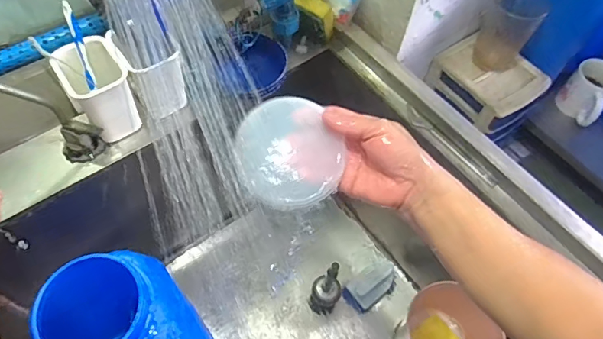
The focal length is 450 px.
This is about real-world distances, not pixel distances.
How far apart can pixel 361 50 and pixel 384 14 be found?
2.51 inches

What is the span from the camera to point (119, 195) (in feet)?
2.17

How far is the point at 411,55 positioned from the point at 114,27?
47.4 centimetres

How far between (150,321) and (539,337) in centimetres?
38.3

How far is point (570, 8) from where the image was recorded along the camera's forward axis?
80.1 cm

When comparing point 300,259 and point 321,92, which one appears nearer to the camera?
point 321,92

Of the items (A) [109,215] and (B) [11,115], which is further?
(A) [109,215]

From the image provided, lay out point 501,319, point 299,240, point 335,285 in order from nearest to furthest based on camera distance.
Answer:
point 501,319 < point 335,285 < point 299,240

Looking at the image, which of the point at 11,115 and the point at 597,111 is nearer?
the point at 11,115

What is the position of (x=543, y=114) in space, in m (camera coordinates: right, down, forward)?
(0.523, -0.120, 0.996)

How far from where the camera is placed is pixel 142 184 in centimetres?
66.2

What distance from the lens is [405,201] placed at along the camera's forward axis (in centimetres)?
41.8

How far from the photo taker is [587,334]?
362 millimetres

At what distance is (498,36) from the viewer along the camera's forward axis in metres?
0.78

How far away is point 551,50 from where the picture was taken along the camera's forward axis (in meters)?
0.88

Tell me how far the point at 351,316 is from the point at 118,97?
0.62 m

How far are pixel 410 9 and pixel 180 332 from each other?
526 millimetres

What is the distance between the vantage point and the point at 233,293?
3.008 ft

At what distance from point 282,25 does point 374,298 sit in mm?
543

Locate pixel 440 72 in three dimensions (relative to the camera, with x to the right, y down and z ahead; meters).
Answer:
(0.262, -0.184, 0.861)

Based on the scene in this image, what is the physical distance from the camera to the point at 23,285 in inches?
26.89

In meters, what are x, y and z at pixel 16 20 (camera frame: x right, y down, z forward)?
(-0.367, -0.191, 0.566)

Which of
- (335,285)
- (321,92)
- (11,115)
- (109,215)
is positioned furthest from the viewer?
(335,285)
